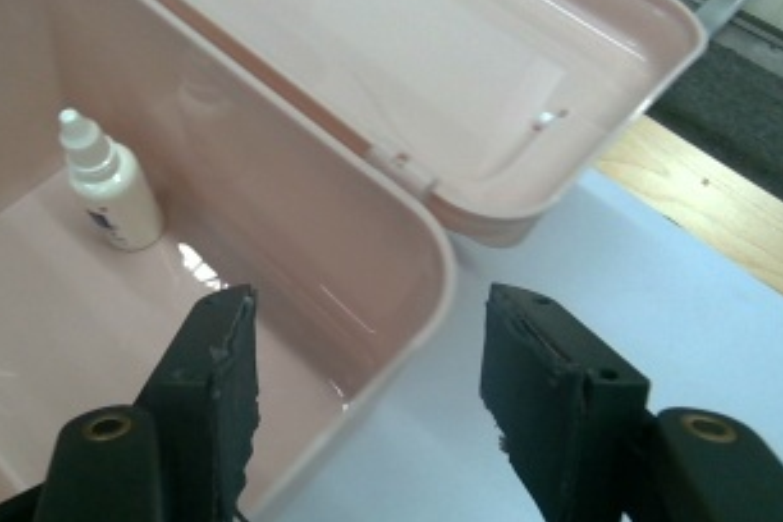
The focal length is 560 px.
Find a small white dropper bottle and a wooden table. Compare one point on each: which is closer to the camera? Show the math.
Small white dropper bottle: at (108, 182), depth ≈ 23.2 cm
Wooden table: at (756, 231), depth ≈ 32.2 cm
Depths: 23.2 < 32.2
Closer to the camera: small white dropper bottle
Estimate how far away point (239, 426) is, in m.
0.081
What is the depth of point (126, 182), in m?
0.237
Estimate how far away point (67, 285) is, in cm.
27.1
